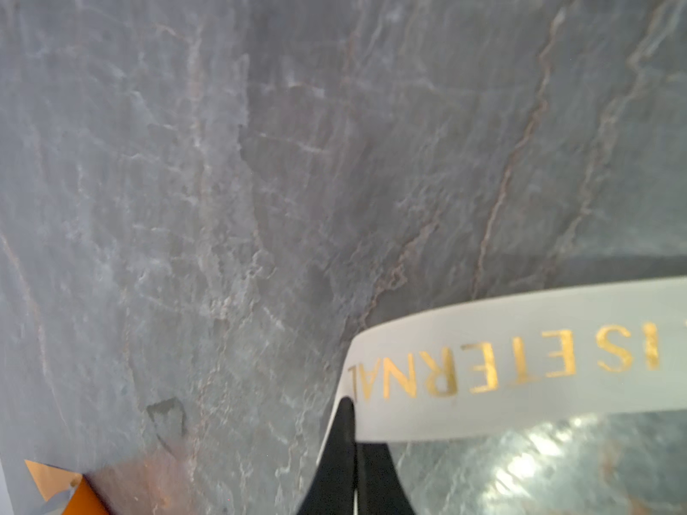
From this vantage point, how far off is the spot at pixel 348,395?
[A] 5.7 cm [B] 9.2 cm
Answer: B
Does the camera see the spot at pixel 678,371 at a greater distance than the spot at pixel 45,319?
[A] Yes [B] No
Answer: B
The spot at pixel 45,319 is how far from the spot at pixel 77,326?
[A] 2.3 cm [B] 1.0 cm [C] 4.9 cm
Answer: C
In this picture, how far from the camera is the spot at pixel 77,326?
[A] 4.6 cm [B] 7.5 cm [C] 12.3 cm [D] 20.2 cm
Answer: D
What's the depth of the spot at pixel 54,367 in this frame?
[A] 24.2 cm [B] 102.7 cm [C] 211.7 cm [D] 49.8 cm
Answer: A
